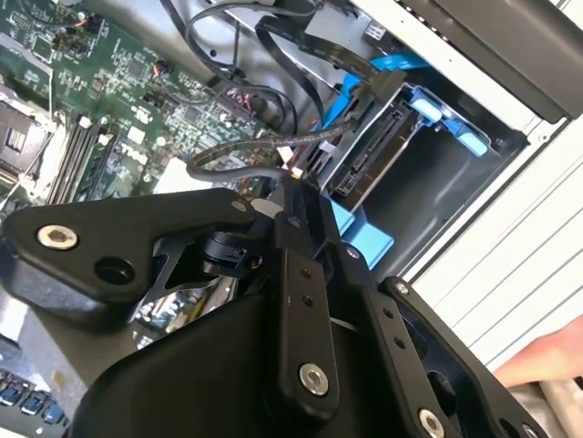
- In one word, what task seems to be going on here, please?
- Disassembly
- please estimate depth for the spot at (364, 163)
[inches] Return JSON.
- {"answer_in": 8.0}
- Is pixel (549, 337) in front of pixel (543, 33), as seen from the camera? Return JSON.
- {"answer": false}
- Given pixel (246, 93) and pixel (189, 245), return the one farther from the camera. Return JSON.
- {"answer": "pixel (246, 93)"}
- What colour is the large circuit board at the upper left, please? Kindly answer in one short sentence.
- The circuit board is green.
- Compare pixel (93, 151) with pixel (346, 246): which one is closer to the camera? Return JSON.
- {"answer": "pixel (346, 246)"}
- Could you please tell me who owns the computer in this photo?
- I'm afraid the photo doesn't show who owns the computer.
